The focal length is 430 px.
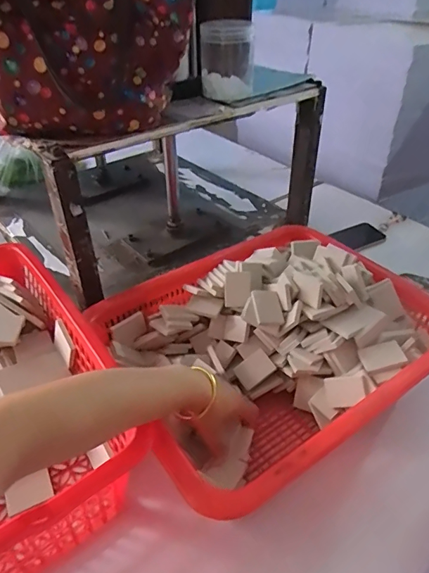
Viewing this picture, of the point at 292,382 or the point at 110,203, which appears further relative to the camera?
the point at 110,203

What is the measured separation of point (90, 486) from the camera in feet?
1.307

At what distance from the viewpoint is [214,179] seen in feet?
3.715

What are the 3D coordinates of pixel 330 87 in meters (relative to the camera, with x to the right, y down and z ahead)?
(0.353, -0.602, 1.317)

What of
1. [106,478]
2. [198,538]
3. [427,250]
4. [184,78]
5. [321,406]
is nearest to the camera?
[106,478]

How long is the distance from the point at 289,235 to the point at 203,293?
7.75 inches

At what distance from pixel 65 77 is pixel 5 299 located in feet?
1.095

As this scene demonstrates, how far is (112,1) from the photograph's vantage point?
1.653ft

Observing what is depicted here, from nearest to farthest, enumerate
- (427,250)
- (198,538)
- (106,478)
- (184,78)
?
(106,478) → (198,538) → (184,78) → (427,250)

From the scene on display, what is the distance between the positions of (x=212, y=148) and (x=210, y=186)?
29.5cm

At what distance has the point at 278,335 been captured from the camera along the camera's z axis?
2.036 feet

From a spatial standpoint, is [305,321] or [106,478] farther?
[305,321]

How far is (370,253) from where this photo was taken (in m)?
0.948

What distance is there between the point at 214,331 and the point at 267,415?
14.9 centimetres

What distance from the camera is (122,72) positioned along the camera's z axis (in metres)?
0.523

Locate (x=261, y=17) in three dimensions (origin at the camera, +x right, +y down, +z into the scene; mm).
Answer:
(149, -856, 1386)

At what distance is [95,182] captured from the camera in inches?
42.09

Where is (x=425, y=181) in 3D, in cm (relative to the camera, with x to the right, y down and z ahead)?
(62.5, -31.0, 128.8)

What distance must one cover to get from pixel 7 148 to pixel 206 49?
0.620m

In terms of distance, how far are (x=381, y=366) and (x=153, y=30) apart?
1.665ft

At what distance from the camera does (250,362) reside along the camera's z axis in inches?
25.06

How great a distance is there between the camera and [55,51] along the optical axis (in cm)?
49.2
